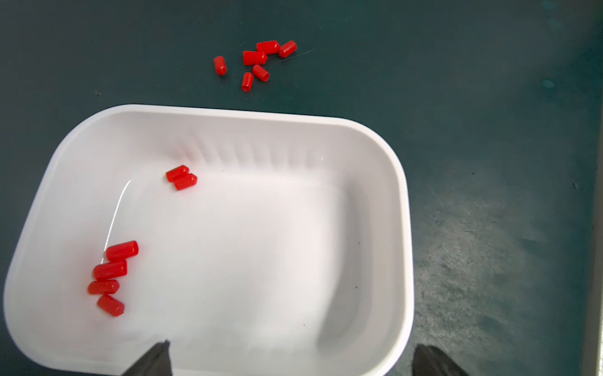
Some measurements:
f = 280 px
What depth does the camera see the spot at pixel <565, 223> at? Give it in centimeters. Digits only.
25.4
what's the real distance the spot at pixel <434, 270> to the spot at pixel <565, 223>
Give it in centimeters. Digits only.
13.0
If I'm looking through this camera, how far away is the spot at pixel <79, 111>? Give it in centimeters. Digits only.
27.9
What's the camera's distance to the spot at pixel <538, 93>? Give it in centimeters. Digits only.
30.4
